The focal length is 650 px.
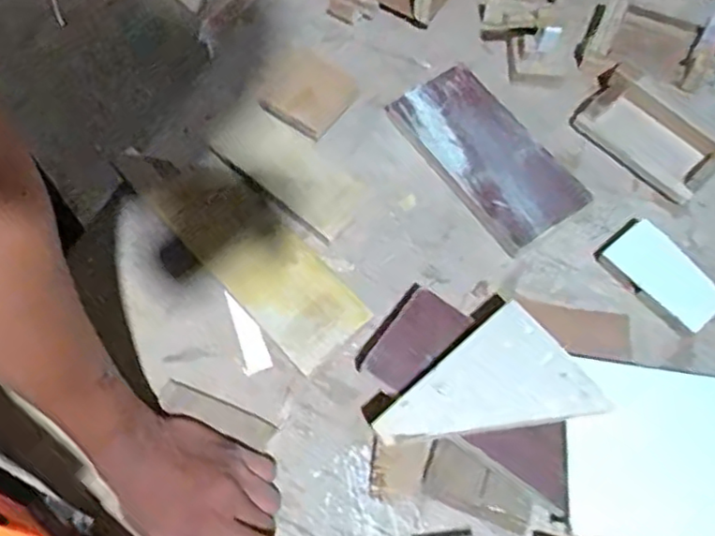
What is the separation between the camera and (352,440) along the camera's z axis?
1.730 ft

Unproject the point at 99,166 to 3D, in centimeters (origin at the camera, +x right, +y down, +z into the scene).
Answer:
(-25.3, -10.0, 62.4)

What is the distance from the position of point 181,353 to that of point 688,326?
432 millimetres

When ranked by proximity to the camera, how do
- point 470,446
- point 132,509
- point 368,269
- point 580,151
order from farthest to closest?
point 580,151 > point 368,269 > point 470,446 > point 132,509

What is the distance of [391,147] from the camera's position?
641 millimetres

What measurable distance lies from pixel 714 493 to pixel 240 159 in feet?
1.62

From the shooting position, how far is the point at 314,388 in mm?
546

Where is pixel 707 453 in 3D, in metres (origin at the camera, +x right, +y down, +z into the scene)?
(0.277, 0.147, 0.532)

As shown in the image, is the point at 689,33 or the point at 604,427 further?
the point at 689,33

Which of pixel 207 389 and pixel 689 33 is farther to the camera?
pixel 689 33

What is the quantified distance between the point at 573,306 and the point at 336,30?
38.4 centimetres

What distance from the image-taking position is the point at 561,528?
494 mm

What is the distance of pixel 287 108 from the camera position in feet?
2.14

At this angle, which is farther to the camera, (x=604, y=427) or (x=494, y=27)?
(x=494, y=27)

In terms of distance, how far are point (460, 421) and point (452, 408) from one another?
11mm

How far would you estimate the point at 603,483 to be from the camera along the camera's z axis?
55.5 cm

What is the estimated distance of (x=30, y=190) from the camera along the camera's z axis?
11.76 inches

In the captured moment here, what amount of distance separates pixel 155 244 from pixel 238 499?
10.02 inches

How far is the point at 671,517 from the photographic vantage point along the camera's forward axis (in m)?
0.54

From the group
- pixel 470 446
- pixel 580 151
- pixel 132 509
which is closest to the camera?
pixel 132 509

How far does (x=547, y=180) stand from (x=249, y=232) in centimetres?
28.0

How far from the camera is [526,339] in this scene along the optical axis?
522mm

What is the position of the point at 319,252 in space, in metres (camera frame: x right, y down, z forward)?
(-0.036, -0.014, 0.595)
